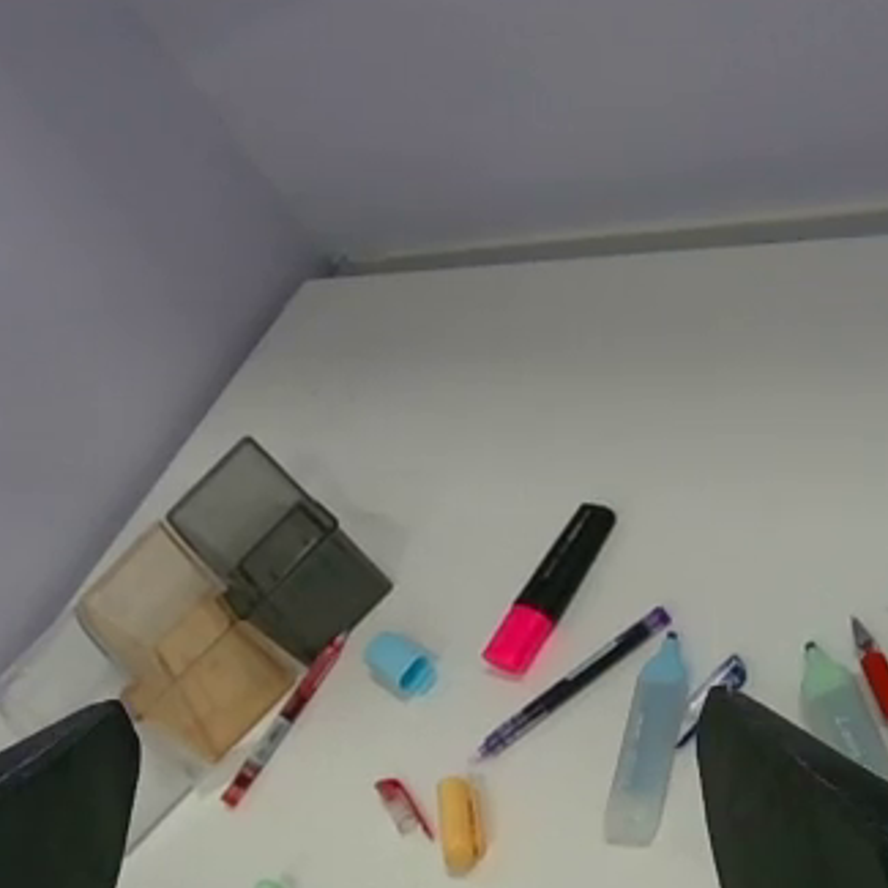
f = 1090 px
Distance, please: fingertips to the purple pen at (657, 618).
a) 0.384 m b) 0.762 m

a) 0.384 m

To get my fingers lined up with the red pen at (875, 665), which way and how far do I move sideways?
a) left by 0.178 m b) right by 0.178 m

b) right by 0.178 m

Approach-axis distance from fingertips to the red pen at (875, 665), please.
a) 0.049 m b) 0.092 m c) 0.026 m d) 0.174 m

d) 0.174 m

